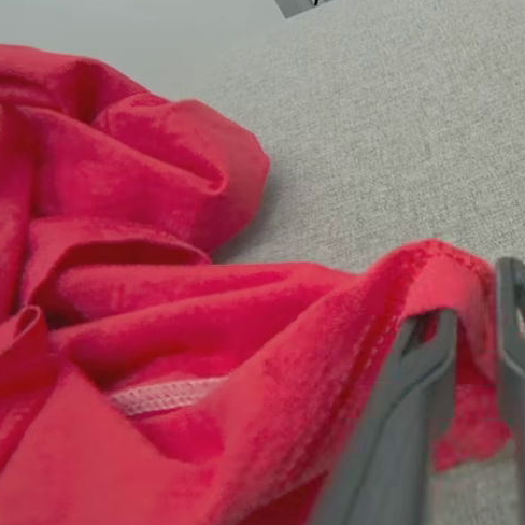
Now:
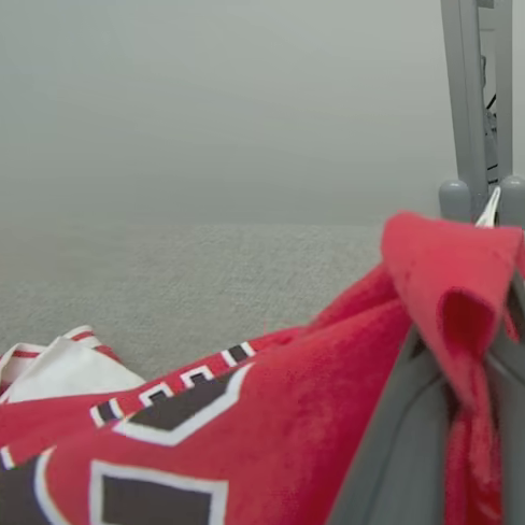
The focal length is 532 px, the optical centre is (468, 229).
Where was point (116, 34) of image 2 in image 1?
out of view
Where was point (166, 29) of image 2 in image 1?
out of view
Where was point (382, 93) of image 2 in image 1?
out of view
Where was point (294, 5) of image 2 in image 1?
out of view
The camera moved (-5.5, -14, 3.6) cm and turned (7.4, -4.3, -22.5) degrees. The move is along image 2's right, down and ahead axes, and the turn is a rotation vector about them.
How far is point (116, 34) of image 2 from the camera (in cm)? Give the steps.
Match in image 1: out of view, so can't triangulate
Estimated depth: about 58.5 cm
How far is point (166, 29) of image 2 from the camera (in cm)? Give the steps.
Match in image 1: out of view, so can't triangulate
Estimated depth: about 57.5 cm
